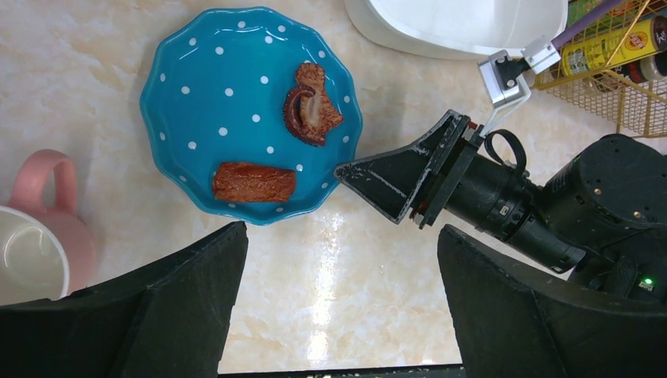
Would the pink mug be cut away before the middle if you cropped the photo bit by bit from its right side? no
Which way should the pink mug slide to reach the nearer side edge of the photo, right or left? left
